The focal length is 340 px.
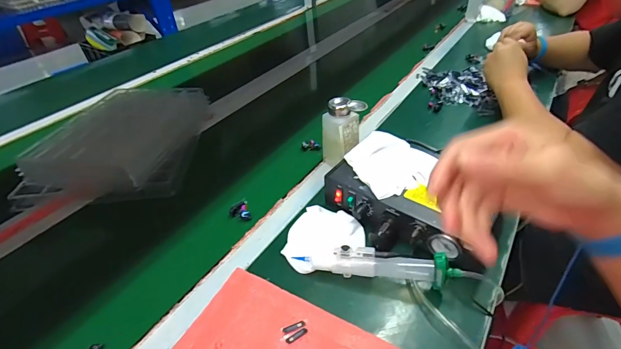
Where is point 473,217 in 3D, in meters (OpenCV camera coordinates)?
(0.110, 0.029, 0.229)

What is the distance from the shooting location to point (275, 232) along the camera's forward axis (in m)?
0.525

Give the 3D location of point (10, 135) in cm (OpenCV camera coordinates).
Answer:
(-74.3, -9.6, 83.9)

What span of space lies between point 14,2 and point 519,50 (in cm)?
257.7

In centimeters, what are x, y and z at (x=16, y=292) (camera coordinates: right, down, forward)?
(-132.4, 53.2, 152.7)

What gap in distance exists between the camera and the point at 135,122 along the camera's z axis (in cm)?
64.9

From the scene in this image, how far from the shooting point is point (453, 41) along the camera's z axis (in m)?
1.094

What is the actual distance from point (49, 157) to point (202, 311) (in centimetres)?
42.2

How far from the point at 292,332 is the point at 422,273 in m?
0.176

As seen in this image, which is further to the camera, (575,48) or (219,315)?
(575,48)

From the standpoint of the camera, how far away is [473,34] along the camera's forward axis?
1225 millimetres

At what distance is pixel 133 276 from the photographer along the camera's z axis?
49.8 cm

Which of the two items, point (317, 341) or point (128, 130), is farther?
point (128, 130)

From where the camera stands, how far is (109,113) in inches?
26.57

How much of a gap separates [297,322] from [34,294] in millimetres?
1728

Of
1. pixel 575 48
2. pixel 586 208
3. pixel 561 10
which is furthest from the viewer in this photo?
pixel 561 10

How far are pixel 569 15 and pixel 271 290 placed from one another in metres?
1.387

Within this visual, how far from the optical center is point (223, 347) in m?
0.386

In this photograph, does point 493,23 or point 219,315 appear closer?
point 219,315

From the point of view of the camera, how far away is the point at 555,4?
1208 millimetres

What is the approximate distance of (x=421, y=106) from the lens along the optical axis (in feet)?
2.596

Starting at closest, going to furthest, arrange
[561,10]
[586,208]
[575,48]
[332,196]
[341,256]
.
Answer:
[586,208] < [341,256] < [332,196] < [575,48] < [561,10]

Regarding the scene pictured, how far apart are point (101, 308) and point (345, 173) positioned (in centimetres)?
38.5
